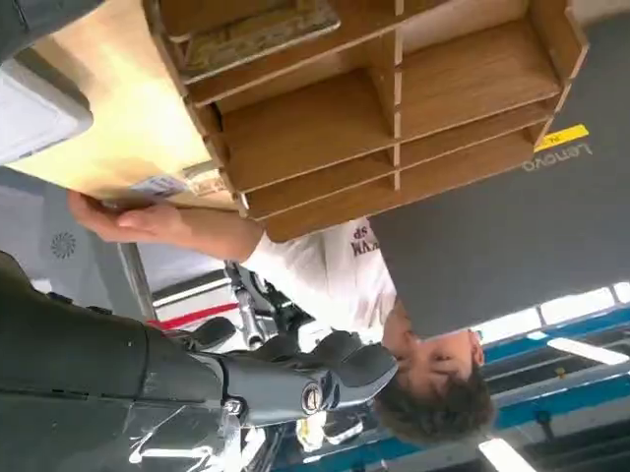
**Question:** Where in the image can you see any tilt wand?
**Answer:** I don't see the tilt wand anywhere in the frame.

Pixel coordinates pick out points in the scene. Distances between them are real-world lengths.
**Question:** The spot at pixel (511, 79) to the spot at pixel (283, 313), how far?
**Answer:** approx 209.7 cm

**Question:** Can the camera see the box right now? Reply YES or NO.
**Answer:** YES

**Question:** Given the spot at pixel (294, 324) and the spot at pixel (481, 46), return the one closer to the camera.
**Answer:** The spot at pixel (481, 46) is closer to the camera.

